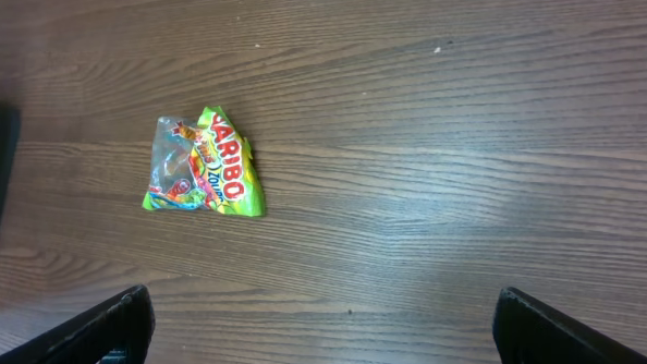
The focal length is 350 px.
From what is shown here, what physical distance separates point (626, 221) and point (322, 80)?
318mm

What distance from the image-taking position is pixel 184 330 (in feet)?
1.373

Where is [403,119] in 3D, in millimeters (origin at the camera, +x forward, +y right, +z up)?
(370, 84, 66)

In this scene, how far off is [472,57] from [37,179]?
62.6 cm

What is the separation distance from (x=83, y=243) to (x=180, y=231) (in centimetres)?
16.4

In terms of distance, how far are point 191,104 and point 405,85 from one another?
0.275 metres

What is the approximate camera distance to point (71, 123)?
0.525 metres

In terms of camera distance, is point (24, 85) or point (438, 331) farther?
point (24, 85)

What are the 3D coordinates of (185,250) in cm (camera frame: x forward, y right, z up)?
(43.3, -16.9, -8.3)

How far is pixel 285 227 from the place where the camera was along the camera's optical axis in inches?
15.56

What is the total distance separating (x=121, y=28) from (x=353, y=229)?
1.510ft

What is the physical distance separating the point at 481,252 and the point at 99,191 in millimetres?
490

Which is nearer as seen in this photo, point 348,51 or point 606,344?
point 606,344

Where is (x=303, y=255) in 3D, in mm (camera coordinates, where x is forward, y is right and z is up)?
(385, -22, -80)

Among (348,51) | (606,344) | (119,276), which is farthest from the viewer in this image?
(119,276)

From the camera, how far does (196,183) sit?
399 millimetres

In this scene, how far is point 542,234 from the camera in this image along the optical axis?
12.51 inches

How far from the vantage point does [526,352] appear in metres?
0.081

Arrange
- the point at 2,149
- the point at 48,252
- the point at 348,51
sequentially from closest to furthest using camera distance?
the point at 348,51 < the point at 48,252 < the point at 2,149

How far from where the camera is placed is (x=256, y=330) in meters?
0.391

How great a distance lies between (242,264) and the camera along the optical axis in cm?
40.6

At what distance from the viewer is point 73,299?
0.479 m
